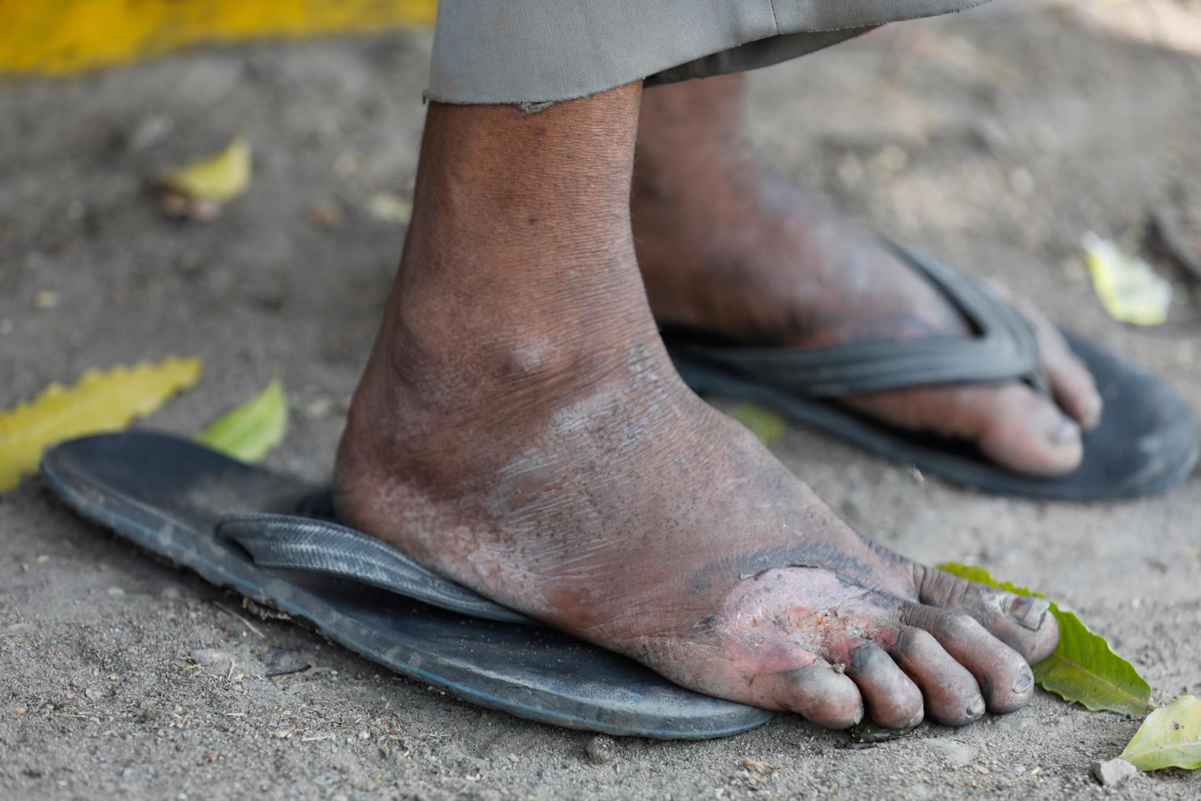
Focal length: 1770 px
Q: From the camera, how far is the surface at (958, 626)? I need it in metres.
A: 0.57
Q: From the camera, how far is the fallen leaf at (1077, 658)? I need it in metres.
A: 0.58
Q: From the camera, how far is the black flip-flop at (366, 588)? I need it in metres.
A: 0.60
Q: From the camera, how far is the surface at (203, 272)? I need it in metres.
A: 0.85
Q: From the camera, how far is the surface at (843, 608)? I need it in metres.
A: 0.57
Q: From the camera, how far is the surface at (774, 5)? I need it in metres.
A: 0.54
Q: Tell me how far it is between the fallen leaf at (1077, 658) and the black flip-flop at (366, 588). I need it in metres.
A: 0.24
